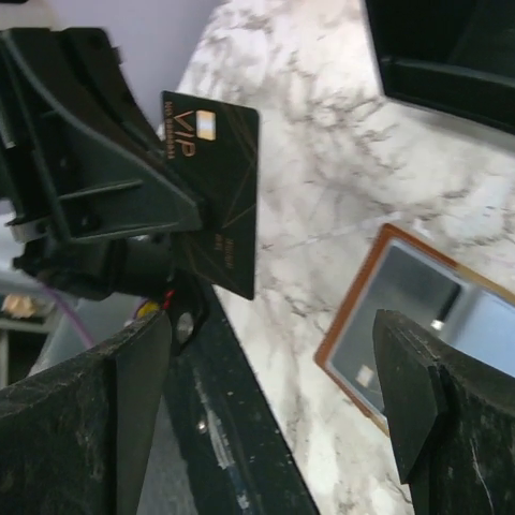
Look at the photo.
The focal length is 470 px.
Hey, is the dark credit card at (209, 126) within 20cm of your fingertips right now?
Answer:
yes
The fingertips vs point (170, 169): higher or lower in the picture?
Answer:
lower
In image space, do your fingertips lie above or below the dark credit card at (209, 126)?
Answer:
below
